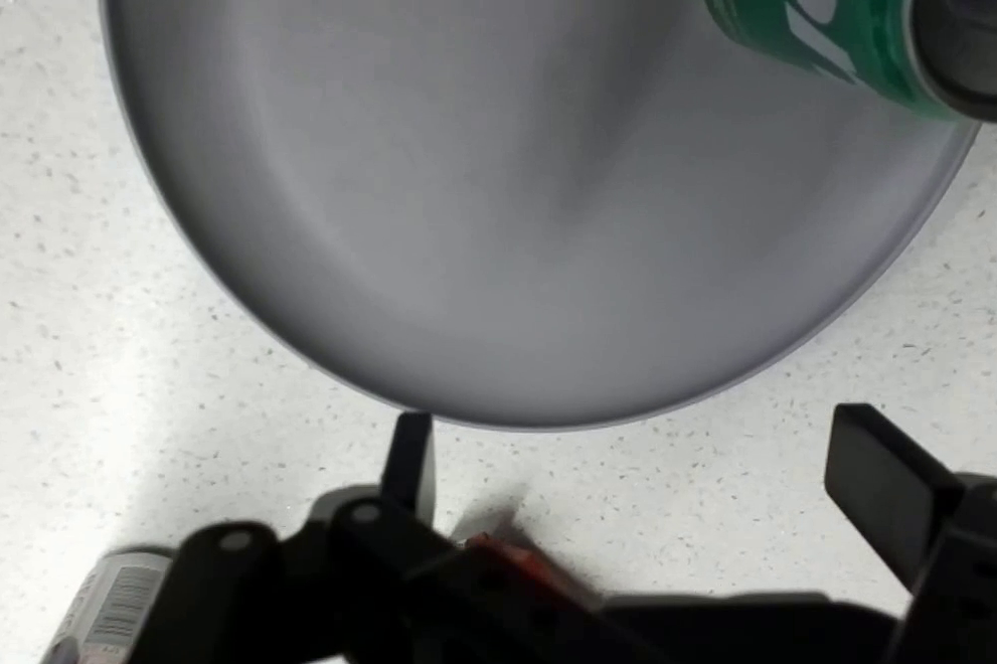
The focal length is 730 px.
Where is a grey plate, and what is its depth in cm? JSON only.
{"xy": [538, 204], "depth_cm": 25.4}
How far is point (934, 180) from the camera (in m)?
0.24
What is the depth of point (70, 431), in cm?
29.8
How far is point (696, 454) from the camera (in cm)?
32.3
